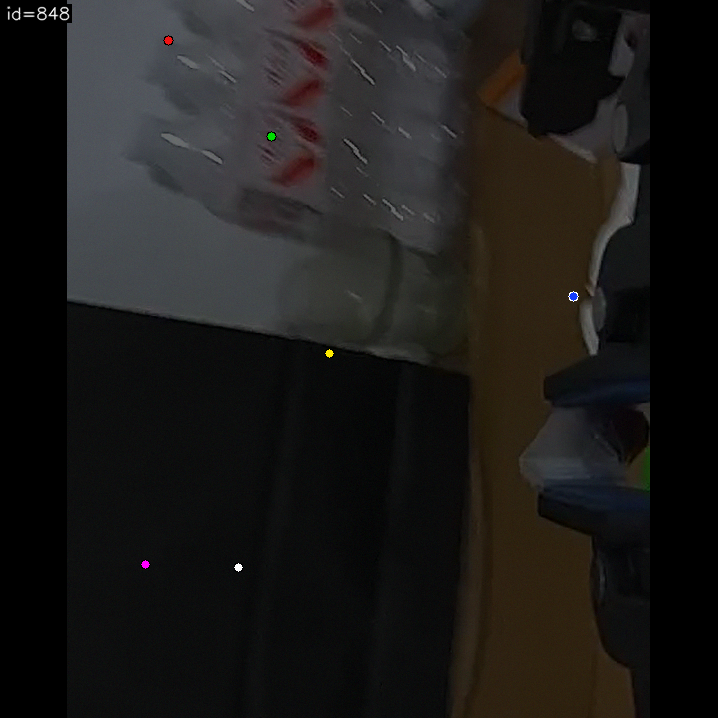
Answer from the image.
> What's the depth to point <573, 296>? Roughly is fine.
38 centimeters.
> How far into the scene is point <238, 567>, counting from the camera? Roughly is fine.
40 centimeters.
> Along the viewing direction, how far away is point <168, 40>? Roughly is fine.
53 centimeters.
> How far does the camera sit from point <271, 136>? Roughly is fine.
52 centimeters.
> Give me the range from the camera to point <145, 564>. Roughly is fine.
39 centimeters.
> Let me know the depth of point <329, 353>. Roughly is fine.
43 centimeters.
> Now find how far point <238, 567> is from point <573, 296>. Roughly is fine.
21 centimeters.
